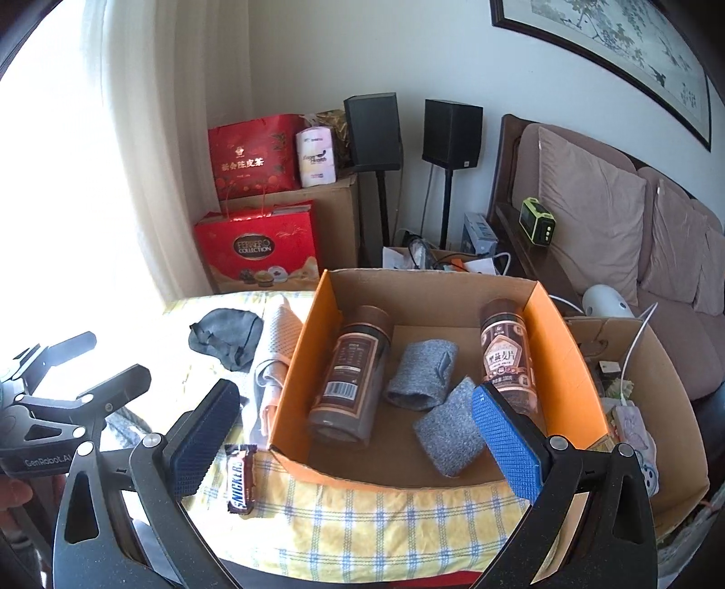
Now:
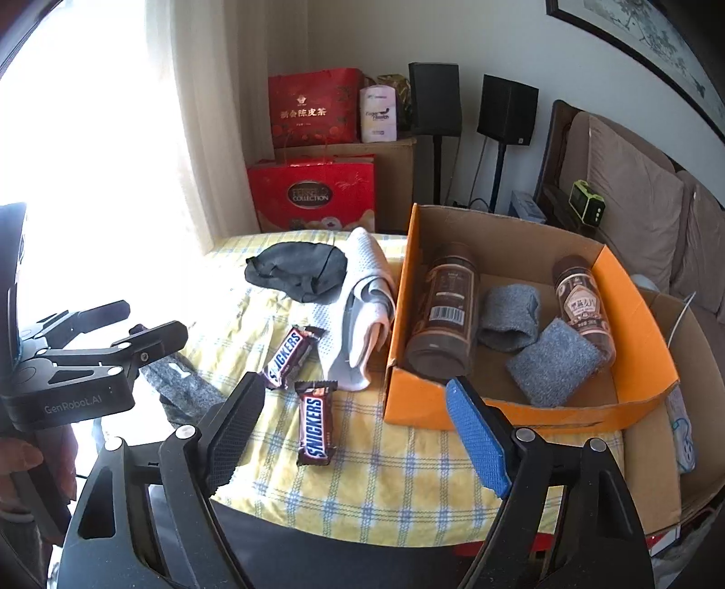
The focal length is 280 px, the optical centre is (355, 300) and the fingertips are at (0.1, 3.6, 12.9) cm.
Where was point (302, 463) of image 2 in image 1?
[230, 511]
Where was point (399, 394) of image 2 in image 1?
[290, 469]
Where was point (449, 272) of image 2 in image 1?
[351, 342]
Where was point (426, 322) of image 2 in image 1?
[321, 398]
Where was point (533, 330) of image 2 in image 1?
[438, 393]
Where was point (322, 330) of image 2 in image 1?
[245, 398]
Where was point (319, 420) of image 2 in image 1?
[241, 479]
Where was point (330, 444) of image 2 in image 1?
[249, 498]
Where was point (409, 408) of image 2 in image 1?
[305, 477]
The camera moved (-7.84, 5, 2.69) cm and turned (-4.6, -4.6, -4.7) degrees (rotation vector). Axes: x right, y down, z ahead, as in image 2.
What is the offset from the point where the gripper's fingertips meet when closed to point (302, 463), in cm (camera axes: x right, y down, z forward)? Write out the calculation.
Match in image 1: (230, 511)
Lens distortion: too large to triangulate
Depth ≈ 18.9 cm
Right of the camera ≈ -4.2 cm
Down from the camera ≈ 12.7 cm
Offset = (right, down, depth) − fingertips = (-4.2, 12.7, 18.9) − (0.1, 3.6, 12.9) = (-4.3, 9.1, 6.0) cm
Would closing now pinch that exact spot? no
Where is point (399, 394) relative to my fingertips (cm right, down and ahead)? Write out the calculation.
Match in image 1: (290, 469)
Lens distortion: too large to triangulate
Depth ≈ 18.0 cm
Right of the camera ≈ 3.0 cm
Down from the camera ≈ 6.4 cm
Offset = (right, down, depth) − fingertips = (3.0, 6.4, 18.0) − (0.1, 3.6, 12.9) = (2.9, 2.8, 5.1) cm
Would closing now pinch that exact spot? no
